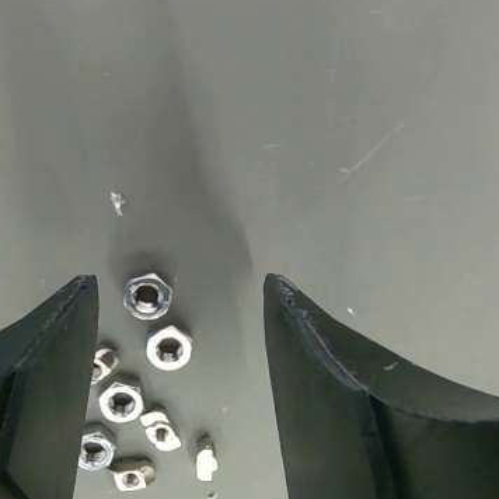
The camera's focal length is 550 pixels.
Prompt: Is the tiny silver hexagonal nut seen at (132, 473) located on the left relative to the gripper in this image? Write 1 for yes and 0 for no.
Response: 1

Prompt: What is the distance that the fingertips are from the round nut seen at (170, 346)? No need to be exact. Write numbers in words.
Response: Three centimetres

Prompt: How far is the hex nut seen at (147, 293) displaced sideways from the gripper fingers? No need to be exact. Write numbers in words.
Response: Left by one centimetre

